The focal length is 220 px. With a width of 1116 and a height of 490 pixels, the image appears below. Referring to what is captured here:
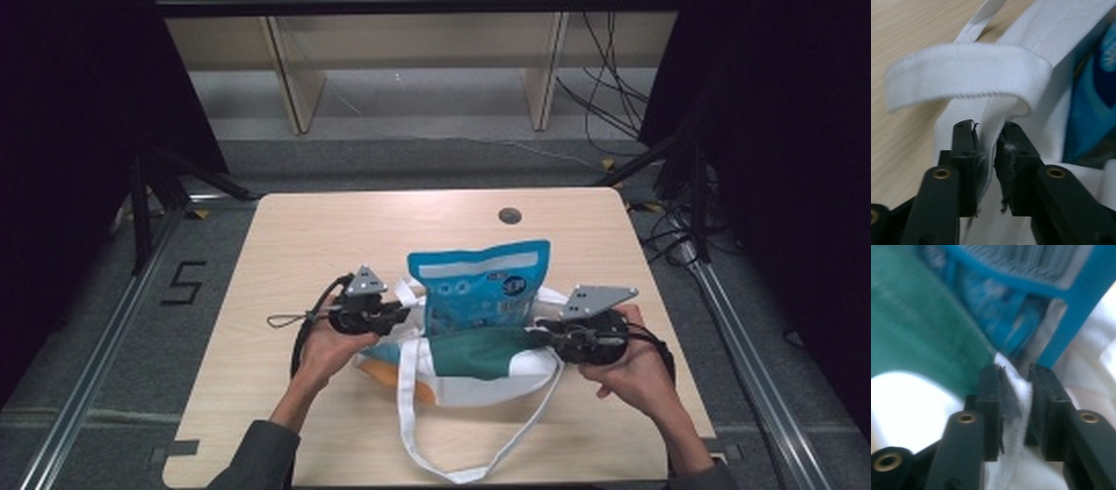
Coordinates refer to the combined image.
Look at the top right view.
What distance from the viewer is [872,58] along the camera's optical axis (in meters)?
0.23

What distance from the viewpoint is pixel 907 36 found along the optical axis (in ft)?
0.84

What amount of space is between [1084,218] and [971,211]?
3.9 cm

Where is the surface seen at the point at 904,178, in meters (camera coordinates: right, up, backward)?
(-0.069, -0.043, -0.163)

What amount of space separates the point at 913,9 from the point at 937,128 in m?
0.20

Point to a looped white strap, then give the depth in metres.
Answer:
(965, 71), 0.084 metres

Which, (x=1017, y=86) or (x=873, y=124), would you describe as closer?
(x=1017, y=86)

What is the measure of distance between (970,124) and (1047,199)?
5.7cm

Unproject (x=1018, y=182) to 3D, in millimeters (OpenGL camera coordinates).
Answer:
(8, -21, -79)

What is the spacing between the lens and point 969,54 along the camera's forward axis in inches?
3.34

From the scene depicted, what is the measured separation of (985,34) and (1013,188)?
0.792 ft

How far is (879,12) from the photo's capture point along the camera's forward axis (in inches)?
10.99

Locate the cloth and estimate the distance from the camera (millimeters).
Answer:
[987, 148], 95 millimeters

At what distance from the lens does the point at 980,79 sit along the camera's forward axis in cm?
8.4

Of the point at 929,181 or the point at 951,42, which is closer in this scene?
the point at 929,181

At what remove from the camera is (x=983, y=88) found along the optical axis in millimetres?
84

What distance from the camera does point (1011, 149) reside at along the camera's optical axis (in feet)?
0.27

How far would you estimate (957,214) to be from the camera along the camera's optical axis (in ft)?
0.18

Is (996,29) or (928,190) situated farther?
(996,29)
